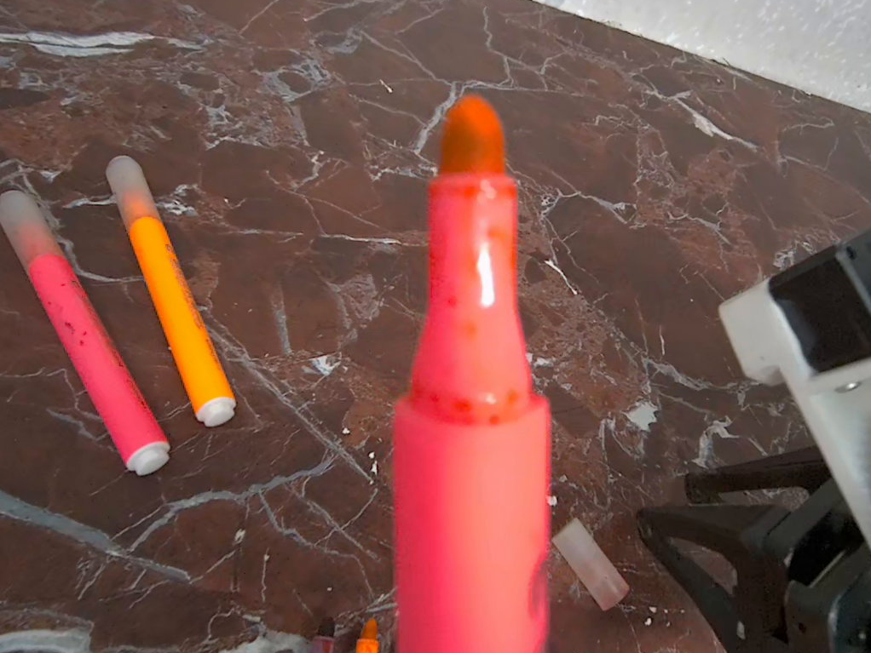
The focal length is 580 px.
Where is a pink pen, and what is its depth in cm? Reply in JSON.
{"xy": [139, 439], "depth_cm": 21.8}
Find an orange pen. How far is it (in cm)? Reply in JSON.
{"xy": [207, 386], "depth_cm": 23.6}
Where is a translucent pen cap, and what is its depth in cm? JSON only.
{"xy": [128, 180], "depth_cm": 27.1}
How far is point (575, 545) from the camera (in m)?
0.267
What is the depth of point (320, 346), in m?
0.275
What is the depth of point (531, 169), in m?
0.391
